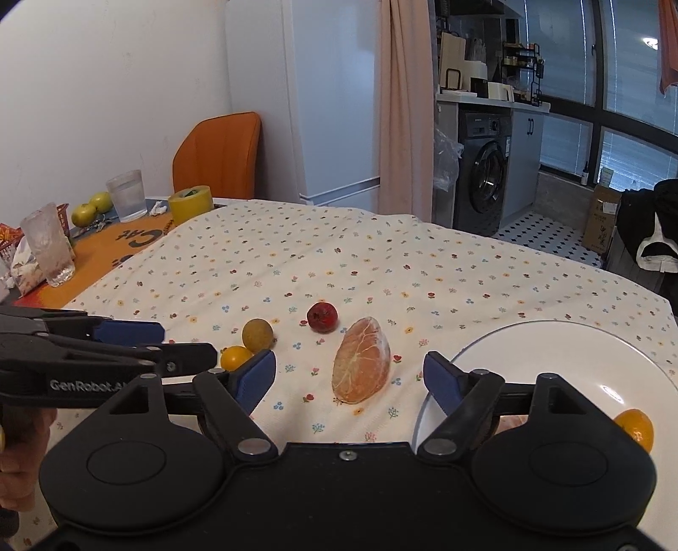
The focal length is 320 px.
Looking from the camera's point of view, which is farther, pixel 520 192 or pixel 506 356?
pixel 520 192

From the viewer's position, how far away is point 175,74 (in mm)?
933

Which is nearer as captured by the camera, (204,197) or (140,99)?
(204,197)

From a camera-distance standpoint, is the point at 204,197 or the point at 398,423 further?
the point at 204,197

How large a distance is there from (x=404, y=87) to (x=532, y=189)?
1.732 metres

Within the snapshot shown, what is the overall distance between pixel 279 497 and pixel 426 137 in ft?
4.074

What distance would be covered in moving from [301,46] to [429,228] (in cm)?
73.9

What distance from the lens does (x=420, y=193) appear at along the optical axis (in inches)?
47.50

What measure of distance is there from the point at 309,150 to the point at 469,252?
720mm

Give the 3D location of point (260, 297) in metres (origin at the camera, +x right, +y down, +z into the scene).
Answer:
(-0.086, 0.016, 0.302)

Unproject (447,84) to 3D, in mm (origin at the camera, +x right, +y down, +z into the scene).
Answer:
(487, -969, 1288)

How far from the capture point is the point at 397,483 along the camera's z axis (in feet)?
0.155

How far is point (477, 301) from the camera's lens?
281 millimetres

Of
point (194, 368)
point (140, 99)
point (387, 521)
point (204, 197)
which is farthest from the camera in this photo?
point (140, 99)

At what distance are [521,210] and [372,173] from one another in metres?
1.623

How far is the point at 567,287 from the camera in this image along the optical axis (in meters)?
0.290

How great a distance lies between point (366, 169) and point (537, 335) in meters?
1.011

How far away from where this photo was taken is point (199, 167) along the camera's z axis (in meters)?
1.085

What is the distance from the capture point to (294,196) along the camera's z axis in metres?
1.021

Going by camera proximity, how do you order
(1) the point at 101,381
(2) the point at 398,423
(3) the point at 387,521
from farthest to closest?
(2) the point at 398,423 → (1) the point at 101,381 → (3) the point at 387,521

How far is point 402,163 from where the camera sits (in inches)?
43.65

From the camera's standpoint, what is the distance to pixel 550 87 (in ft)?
5.861

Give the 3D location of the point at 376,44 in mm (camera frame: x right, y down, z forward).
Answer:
(96, -816, 867)
